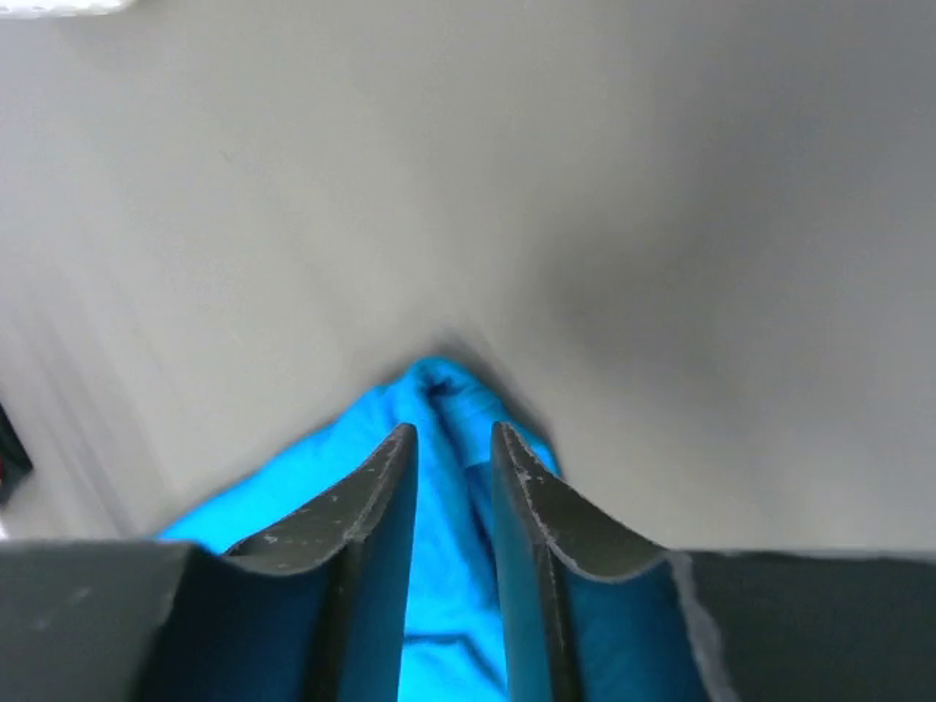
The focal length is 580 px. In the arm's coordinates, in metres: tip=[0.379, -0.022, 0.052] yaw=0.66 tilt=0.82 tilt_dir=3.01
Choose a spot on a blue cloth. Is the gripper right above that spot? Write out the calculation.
Blue cloth: pixel (454, 644)
Spot straight below the gripper: (528, 389)
Offset right in the image ~ -0.020 m
Offset up in the image ~ -0.106 m
Image right, in the arm's axes = (cos(yaw), sin(yaw)) = (cos(0.66), sin(0.66)) = (0.790, 0.613)
Image up, in the arm's axes = (-sin(yaw), cos(yaw)) = (-0.613, 0.790)
Move = offset right * image right + offset up * image up = -0.020 * (0.790, 0.613) + (-0.106) * (-0.613, 0.790) = (0.049, -0.096) m
New position = tip + move = (0.379, -0.022) + (0.049, -0.096) = (0.428, -0.118) m
Distance to move = sqrt(0.049**2 + (-0.096)**2) = 0.108 m
Lined up (within 0.02 m)? 0.108 >= 0.02, so no
